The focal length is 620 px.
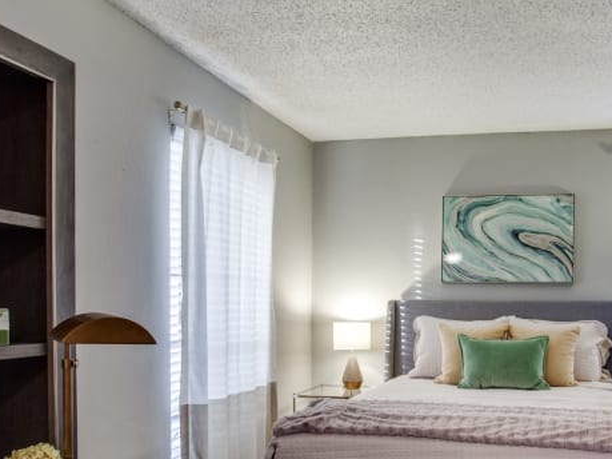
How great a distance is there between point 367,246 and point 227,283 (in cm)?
155

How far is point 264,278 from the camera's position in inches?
157

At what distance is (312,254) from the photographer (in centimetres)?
496

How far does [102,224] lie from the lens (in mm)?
2785

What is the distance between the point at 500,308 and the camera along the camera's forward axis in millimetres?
4213

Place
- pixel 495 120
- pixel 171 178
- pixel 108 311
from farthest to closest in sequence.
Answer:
pixel 495 120
pixel 171 178
pixel 108 311

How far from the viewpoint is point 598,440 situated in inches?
79.0

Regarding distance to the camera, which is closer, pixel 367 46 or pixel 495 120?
pixel 367 46

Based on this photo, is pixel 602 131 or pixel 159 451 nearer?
pixel 159 451

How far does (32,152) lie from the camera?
2.12m

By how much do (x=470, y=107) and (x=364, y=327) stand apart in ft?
5.52

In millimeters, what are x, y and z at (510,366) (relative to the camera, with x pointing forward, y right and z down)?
(3390, 1188, 793)

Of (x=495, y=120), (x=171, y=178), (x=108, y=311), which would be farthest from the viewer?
(x=495, y=120)

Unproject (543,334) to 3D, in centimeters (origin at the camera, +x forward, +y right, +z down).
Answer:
(366, 150, 66)

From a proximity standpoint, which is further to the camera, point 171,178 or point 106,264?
point 171,178

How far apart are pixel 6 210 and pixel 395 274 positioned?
3.08 m

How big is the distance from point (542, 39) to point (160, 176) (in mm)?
1916

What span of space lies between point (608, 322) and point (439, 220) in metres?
1.44

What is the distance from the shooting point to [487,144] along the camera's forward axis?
4.54 metres

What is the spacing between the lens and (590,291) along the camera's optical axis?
4.12 m

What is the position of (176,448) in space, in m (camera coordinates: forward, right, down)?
(3.15, -0.62, 1.09)

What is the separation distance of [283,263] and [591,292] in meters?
2.21

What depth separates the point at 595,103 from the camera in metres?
3.68
